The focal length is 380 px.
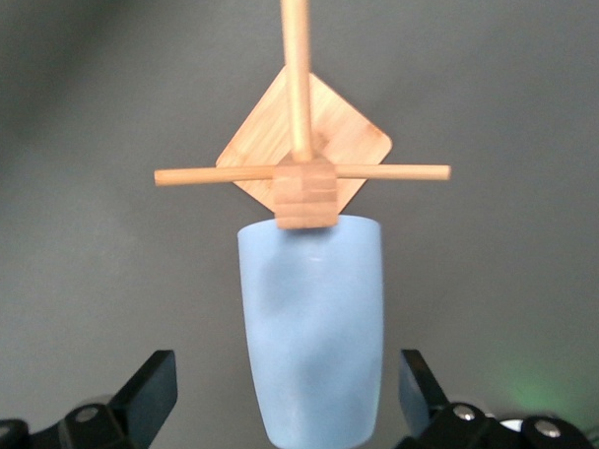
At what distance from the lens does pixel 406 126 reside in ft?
1.561

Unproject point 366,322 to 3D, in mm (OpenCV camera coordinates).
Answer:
(31, 46, 179)

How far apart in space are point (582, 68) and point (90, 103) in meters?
0.607

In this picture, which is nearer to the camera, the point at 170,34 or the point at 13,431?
the point at 13,431

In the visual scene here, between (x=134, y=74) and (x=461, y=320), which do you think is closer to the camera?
(x=134, y=74)

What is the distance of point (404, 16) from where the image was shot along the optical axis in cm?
45.0

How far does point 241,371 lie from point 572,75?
0.583 m

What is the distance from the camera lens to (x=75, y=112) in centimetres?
47.4

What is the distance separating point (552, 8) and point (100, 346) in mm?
729

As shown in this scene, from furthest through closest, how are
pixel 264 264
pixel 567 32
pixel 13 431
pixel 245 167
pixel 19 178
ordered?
pixel 19 178, pixel 567 32, pixel 245 167, pixel 264 264, pixel 13 431

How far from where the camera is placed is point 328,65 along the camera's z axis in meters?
0.462

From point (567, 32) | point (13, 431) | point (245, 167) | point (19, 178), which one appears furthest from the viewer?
point (19, 178)

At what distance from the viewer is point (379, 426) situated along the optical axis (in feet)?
1.853

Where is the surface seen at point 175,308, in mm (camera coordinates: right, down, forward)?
(-171, 117, 527)

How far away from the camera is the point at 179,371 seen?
54.7cm

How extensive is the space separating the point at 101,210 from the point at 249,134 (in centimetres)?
21.9

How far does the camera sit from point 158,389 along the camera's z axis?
13.4 centimetres

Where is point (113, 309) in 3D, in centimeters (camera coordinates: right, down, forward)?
(-25.7, 11.8, 52.8)

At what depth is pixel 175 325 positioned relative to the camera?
1.746ft

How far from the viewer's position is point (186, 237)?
506 mm

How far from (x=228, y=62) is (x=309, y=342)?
1.290ft

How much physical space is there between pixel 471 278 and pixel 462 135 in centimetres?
19.2

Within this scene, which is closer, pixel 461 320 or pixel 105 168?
pixel 105 168
